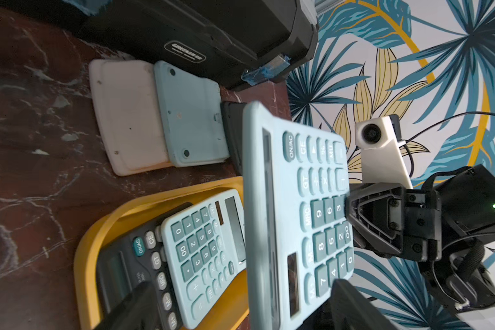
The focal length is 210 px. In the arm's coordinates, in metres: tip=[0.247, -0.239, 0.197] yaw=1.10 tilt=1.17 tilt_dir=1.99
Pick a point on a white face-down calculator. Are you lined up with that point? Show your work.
White face-down calculator: at (126, 116)
Spot straight below the gripper: (243, 288)
Offset right in the picture ≈ 0.010 m (measured parallel to the ground, though from here the point appears left of the landing spot)
Offset up in the picture ≈ 0.142 m
Picture right, in the arm's axes = (cos(yaw), sin(yaw)) = (cos(1.10), sin(1.10)) = (0.454, 0.891)
Picture up, in the arm's axes = (-sin(yaw), cos(yaw)) = (-0.891, 0.454)
Move = offset right × picture right + offset up × picture up = 0.010 × (0.454, 0.891) + 0.142 × (-0.891, 0.454) = (-0.122, 0.073) m
Target = tip + move = (0.247, -0.239) + (-0.122, 0.073) = (0.125, -0.166) m
Length of the move = √((-0.122)² + 0.073²) = 0.142 m
Lined up (within 0.02 m)? 0.142 ≥ 0.02, so no
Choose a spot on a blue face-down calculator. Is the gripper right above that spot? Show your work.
Blue face-down calculator: at (188, 112)
Spot straight below the gripper: (243, 288)
Offset right in the picture ≈ 0.069 m (measured parallel to the ground, though from here the point appears left of the landing spot)
Offset up in the picture ≈ 0.166 m
Picture right, in the arm's axes = (cos(yaw), sin(yaw)) = (cos(1.10), sin(1.10)) = (0.454, 0.891)
Picture up, in the arm's axes = (-sin(yaw), cos(yaw)) = (-0.891, 0.454)
Move = offset right × picture right + offset up × picture up = 0.069 × (0.454, 0.891) + 0.166 × (-0.891, 0.454) = (-0.117, 0.137) m
Target = tip + move = (0.247, -0.239) + (-0.117, 0.137) = (0.130, -0.102) m
Length of the move = √((-0.117)² + 0.137²) = 0.180 m
Lined up (within 0.02 m)? 0.180 ≥ 0.02, so no
